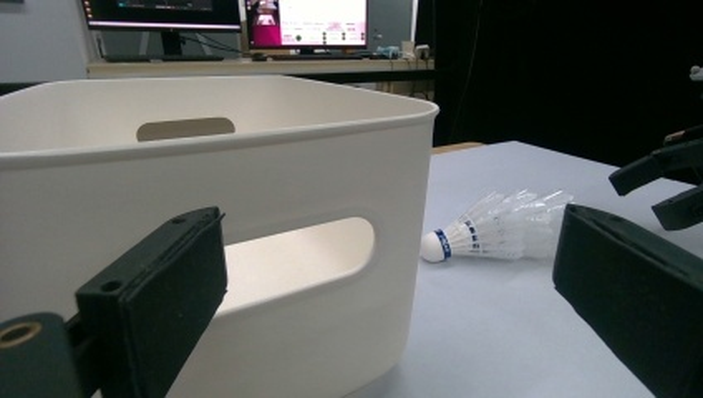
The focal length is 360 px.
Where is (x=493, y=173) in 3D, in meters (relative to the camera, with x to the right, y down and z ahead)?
(0.213, -0.039, 0.542)

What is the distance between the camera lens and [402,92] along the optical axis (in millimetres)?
1741

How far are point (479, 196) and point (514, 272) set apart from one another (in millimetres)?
173

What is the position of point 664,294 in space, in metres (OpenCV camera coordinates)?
(0.055, 0.017, 0.063)

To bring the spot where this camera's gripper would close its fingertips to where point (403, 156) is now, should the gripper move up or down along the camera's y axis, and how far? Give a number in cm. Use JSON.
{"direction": "up", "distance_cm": 2.5}

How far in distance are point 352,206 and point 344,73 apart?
4.346ft

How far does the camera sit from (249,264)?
0.30m

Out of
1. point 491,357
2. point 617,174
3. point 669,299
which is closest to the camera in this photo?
point 669,299

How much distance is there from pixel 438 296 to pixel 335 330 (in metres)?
0.14

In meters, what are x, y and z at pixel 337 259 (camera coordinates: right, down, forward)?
(-0.012, 0.048, 0.288)

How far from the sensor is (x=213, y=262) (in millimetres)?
82

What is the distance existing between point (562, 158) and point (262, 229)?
63.4 centimetres

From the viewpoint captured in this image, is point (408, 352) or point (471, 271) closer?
point (408, 352)

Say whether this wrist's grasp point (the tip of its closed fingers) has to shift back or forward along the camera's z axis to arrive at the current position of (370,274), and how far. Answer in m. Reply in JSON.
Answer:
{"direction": "forward", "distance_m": 0.046}

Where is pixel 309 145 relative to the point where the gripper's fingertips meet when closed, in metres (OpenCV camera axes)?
(-0.024, -0.026, 0.007)

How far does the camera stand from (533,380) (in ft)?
0.66

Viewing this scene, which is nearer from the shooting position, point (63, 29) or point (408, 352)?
point (408, 352)

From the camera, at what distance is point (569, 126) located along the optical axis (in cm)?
122.9

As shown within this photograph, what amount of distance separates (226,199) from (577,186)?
0.52m

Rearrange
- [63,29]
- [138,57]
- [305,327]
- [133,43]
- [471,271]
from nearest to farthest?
1. [305,327]
2. [471,271]
3. [63,29]
4. [138,57]
5. [133,43]

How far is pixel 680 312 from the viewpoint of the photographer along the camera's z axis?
0.06m

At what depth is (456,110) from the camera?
1551 millimetres

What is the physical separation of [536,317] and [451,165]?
1.194 ft

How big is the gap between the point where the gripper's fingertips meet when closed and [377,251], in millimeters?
46

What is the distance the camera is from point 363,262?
156 mm

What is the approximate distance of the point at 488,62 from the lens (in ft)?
4.74

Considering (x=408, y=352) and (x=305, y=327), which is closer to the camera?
(x=305, y=327)
